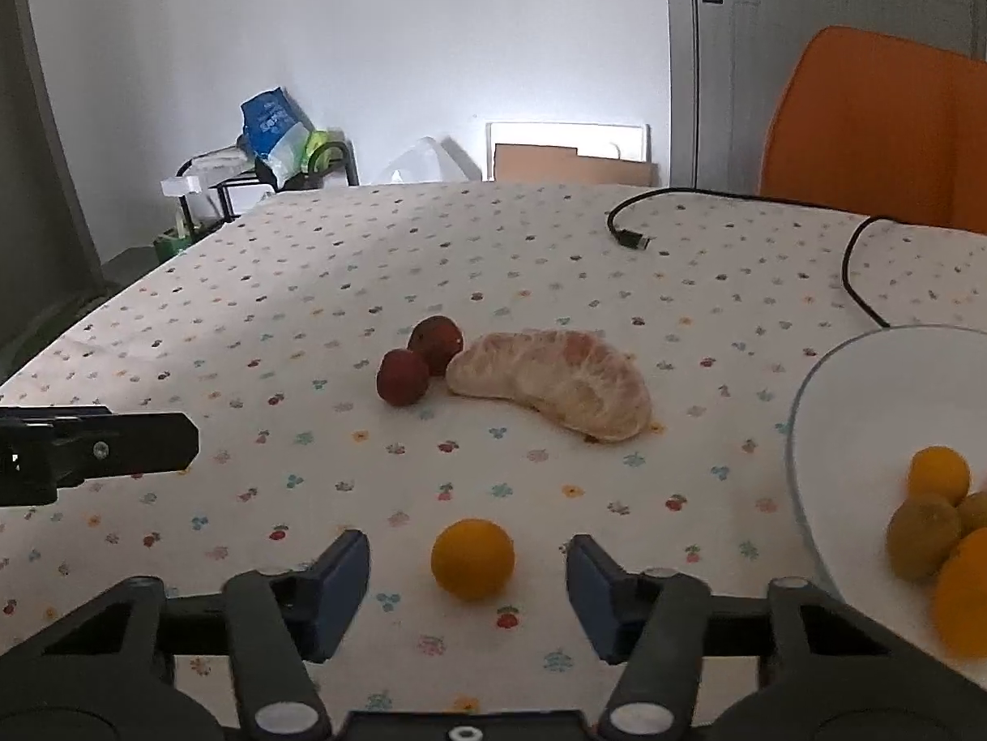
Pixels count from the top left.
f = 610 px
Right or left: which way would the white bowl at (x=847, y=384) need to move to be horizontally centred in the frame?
Left.
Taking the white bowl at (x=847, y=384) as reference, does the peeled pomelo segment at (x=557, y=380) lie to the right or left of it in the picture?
Left.
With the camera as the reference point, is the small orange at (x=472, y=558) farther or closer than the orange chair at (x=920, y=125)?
Closer.
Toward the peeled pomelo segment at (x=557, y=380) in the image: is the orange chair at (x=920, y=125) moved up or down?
Down.
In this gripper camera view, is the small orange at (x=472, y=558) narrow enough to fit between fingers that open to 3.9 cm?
Yes.
